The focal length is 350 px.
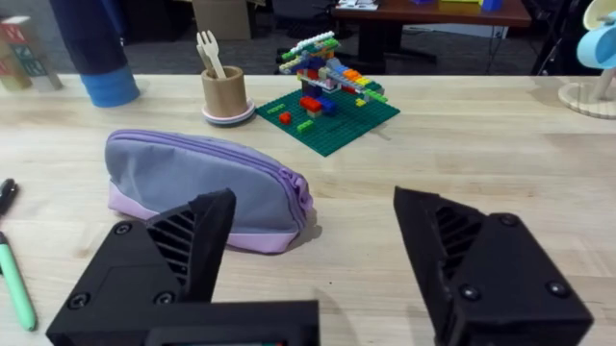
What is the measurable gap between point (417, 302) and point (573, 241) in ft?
0.584

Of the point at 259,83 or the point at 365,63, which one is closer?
the point at 259,83

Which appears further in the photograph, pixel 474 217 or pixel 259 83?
pixel 259 83

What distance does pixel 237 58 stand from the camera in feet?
9.405

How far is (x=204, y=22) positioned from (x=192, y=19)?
1.639ft

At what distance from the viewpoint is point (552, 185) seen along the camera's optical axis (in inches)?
16.00

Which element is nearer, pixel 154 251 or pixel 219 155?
pixel 154 251

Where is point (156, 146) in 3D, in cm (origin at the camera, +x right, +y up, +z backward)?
(-14.3, 2.0, -32.3)

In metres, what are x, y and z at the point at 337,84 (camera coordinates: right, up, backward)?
(0.036, 0.121, -0.506)

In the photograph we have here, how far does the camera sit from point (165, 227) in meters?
0.146

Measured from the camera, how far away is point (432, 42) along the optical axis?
2964 mm

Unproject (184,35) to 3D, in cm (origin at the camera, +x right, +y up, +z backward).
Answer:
(-119.6, 124.5, -328.4)

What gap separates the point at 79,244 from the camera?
0.358 meters

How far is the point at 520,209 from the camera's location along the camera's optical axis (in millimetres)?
382

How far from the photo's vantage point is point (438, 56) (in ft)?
9.028

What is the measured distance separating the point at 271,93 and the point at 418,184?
29.9cm

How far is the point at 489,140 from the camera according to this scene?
1.563 ft

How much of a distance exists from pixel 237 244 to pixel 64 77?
1.847ft

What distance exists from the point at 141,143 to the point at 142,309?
0.258m

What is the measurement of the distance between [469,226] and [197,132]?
444mm

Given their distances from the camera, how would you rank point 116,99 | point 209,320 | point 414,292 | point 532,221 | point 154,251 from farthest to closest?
point 116,99, point 532,221, point 414,292, point 154,251, point 209,320

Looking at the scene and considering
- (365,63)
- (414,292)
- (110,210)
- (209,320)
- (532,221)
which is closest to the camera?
(209,320)

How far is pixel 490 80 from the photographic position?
612 mm
